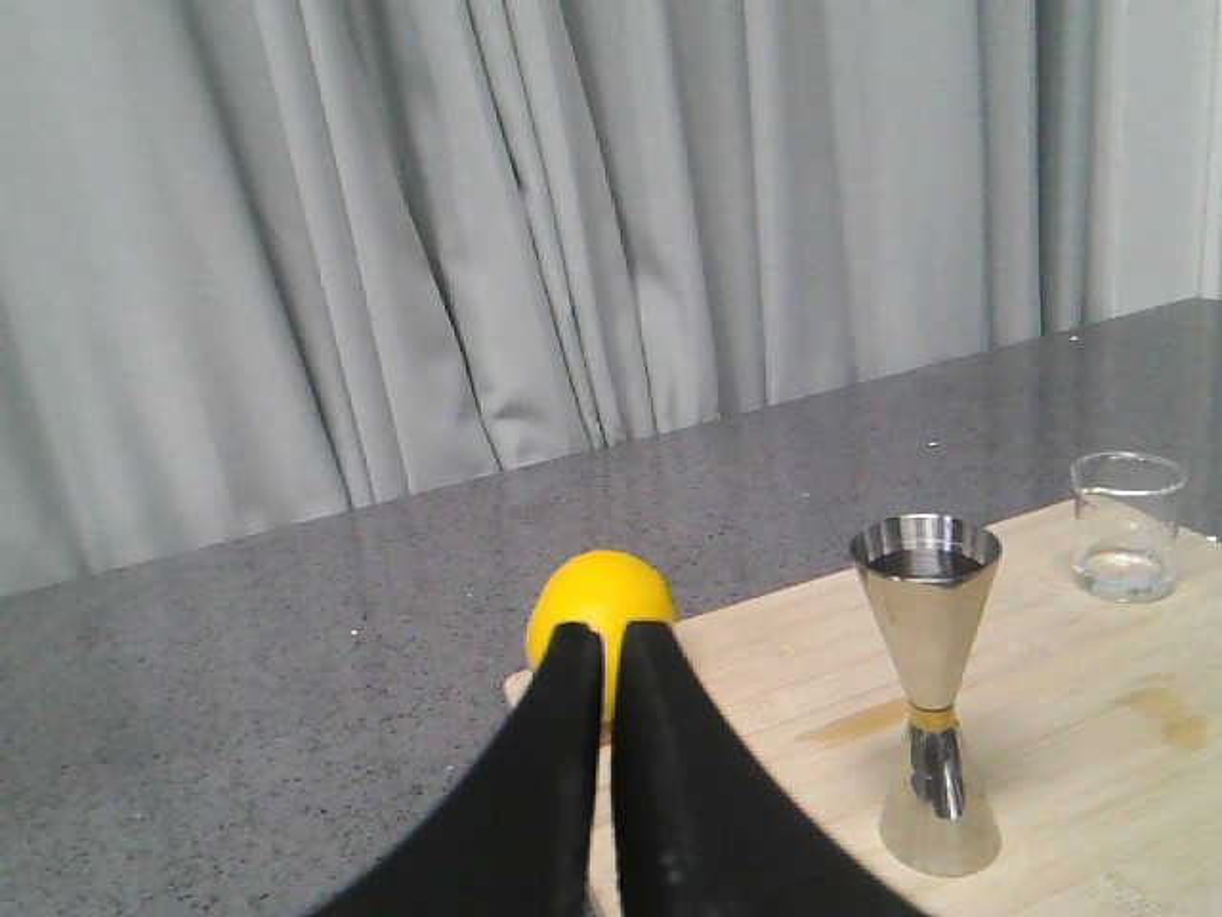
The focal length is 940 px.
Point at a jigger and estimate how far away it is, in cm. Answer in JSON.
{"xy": [927, 564], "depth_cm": 31.8}
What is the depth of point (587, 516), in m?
0.683
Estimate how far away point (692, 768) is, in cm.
8.1
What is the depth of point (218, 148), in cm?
66.0
